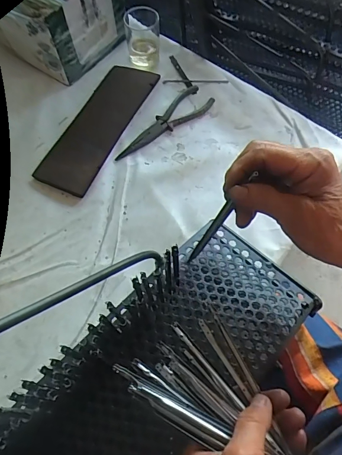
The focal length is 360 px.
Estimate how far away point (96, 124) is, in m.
0.553
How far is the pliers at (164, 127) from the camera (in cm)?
56.9
